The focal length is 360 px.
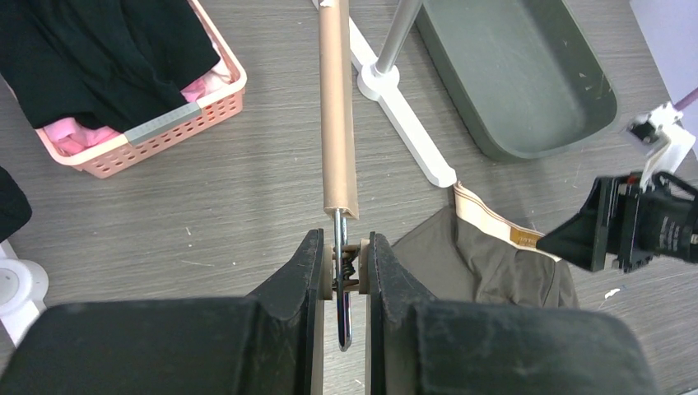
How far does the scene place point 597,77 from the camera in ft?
1.856

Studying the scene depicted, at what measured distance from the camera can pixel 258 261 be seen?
0.437 m

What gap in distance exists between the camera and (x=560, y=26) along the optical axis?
597 millimetres

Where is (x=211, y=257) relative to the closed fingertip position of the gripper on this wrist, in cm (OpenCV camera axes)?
(-16.3, 5.1, 27.8)

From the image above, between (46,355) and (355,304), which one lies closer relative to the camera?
(46,355)

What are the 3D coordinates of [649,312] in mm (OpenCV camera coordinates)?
(456, 171, 534)

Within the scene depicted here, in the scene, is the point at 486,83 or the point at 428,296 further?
the point at 486,83

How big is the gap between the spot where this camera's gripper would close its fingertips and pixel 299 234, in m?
0.314

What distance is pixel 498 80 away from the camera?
0.589m

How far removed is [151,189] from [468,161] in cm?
43.8

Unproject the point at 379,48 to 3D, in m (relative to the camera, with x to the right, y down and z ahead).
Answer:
(0.049, -0.239, 0.559)

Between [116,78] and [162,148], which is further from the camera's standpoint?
[162,148]

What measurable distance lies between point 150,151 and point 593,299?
2.104 ft

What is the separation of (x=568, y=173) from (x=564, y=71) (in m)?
0.185

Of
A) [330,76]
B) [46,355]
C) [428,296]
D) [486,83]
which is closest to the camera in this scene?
[46,355]

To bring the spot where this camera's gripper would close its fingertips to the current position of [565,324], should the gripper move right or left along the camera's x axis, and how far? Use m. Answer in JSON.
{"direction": "right", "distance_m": 0.023}

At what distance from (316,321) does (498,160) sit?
51.0 cm

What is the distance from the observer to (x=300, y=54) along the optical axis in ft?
1.726

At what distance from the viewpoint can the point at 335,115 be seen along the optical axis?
0.140 m

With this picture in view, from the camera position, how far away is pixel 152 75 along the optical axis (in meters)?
0.372

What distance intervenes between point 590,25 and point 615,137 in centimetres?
23.5

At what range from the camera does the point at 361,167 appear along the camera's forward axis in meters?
0.498

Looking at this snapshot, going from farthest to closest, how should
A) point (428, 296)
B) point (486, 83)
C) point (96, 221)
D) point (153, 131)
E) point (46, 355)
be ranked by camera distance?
point (486, 83), point (96, 221), point (153, 131), point (428, 296), point (46, 355)

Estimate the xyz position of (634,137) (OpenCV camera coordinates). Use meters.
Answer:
(0.284, -0.063, 0.350)

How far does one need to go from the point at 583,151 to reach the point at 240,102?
21.56 inches

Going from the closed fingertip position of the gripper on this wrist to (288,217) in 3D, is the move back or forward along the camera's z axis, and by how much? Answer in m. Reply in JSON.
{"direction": "forward", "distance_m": 0.310}

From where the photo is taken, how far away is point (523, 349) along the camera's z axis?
0.032 metres
